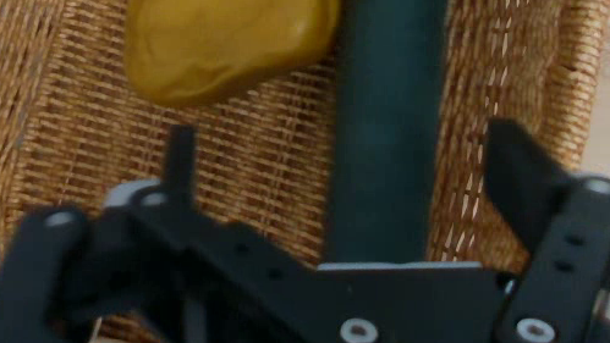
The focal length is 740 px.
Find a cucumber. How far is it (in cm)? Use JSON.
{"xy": [394, 36], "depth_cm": 28.4}
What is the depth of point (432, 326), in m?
0.104
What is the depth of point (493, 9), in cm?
30.0
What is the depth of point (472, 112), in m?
0.295
